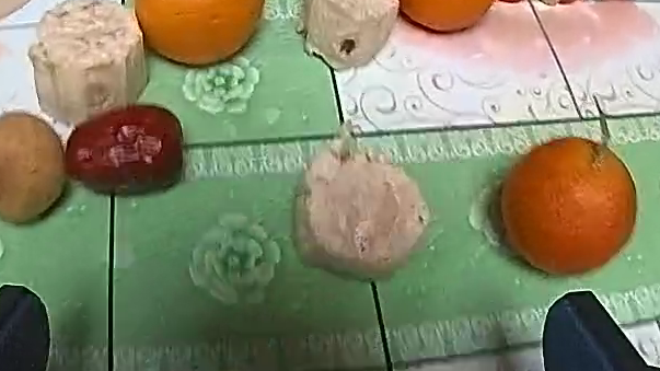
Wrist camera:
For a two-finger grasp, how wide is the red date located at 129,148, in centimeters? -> 2.7 centimeters
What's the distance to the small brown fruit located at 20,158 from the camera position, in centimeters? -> 14.1 centimeters
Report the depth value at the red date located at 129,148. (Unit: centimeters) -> 14.8 centimeters
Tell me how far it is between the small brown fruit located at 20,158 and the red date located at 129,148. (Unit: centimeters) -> 2.5 centimeters
